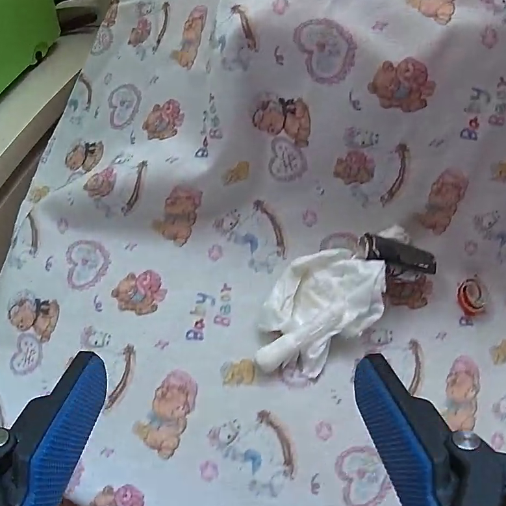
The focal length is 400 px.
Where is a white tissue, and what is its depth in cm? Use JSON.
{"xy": [325, 294], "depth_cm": 20.9}
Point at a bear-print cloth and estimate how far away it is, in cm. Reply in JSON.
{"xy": [444, 30], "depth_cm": 14.8}
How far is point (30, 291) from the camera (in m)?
0.238
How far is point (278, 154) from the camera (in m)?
0.231
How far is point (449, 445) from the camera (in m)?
0.066
